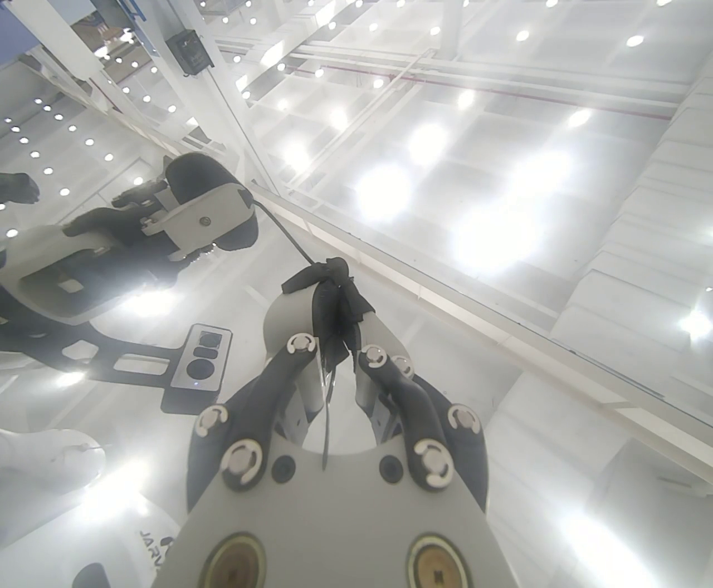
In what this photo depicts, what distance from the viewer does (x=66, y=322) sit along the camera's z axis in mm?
129

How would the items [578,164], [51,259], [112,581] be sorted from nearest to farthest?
[51,259] < [112,581] < [578,164]

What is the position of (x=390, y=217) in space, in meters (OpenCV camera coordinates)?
(0.899, -1.402, 4.644)

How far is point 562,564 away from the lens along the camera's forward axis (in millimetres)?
2894

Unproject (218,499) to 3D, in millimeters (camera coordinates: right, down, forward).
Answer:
(-28, 47, 56)

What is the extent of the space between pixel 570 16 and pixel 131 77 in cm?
847.0

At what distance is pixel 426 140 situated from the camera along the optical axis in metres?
4.658

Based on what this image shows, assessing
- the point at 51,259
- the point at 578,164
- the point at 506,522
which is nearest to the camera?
the point at 51,259

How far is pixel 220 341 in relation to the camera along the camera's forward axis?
209 mm

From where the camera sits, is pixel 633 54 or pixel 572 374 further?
pixel 633 54

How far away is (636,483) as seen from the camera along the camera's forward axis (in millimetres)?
2896

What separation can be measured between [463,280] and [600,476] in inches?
120.05

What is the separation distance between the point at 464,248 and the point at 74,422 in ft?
24.620

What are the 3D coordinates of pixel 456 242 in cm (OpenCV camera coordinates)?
(192.9, -84.3, 420.8)

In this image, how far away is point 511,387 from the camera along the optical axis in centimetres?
396.9

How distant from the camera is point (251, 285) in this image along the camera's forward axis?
16.804 feet

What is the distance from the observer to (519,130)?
4.195 metres

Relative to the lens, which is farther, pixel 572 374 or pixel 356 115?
pixel 356 115

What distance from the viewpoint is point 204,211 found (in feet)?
0.427

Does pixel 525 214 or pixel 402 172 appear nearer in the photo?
pixel 525 214

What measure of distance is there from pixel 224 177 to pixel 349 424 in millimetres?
4157

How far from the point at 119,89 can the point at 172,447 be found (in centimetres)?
724.8

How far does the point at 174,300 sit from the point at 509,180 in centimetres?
651.2
